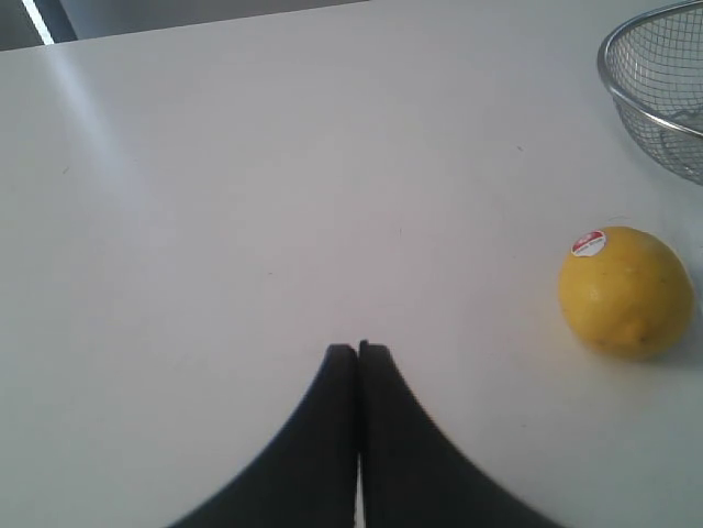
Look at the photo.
What are the components, in inches, of the vector that starts at the fingertips and ends at the lemon? Use camera axes x right, y down, z forward.
Answer: (4.8, -0.4, 4.8)
